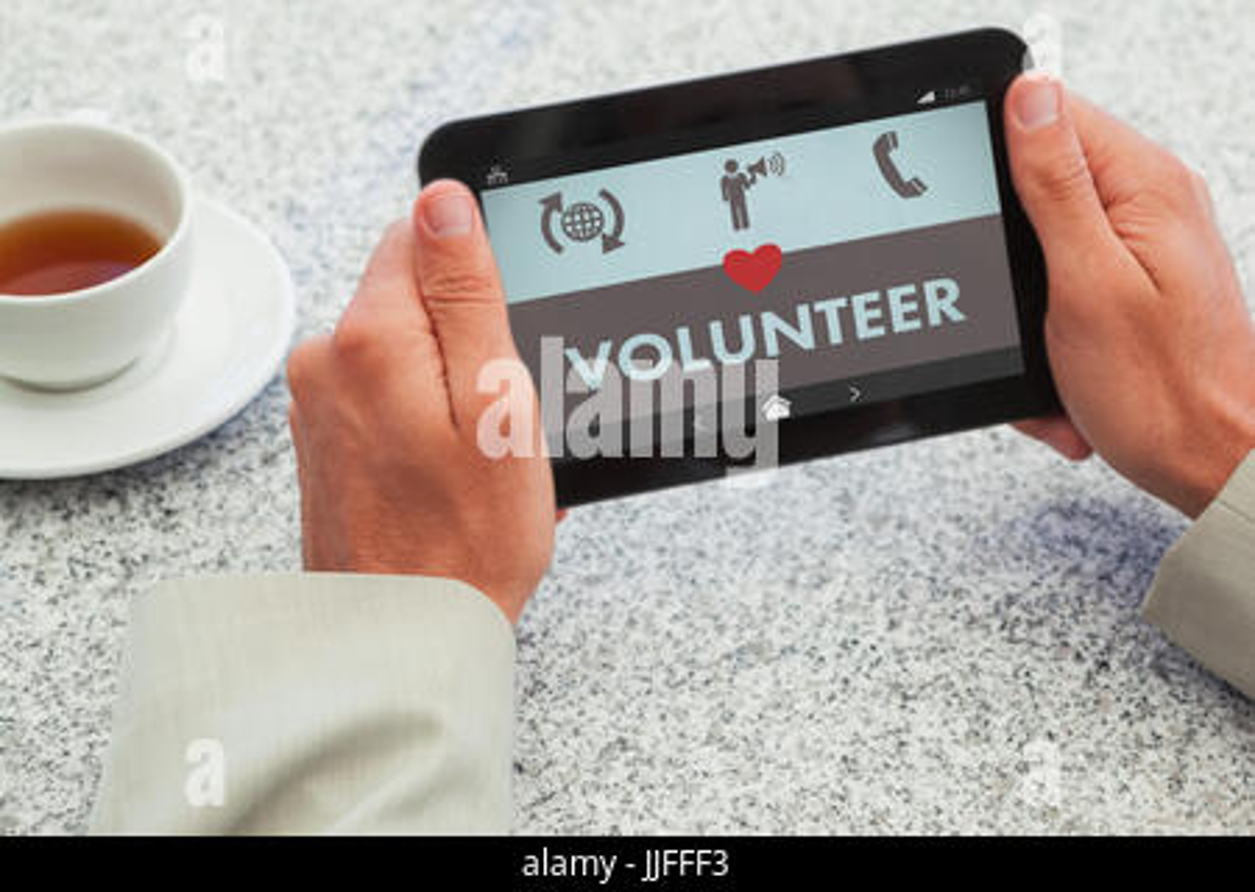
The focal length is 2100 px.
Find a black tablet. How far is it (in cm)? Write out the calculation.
Position in the image: (765, 260)
Opposite edges: (508, 288), (1033, 238)
Span in pixels = √((1033 - 508)² + (288 - 238)²) = 527 px
Physical span ≈ 17.0 cm
Depth = focal length · physical span / span in pixels = 2100 · 17.0 / 527 = 67.7 cm
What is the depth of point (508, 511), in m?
0.65
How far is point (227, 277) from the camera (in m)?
0.76
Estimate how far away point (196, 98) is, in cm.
83.6
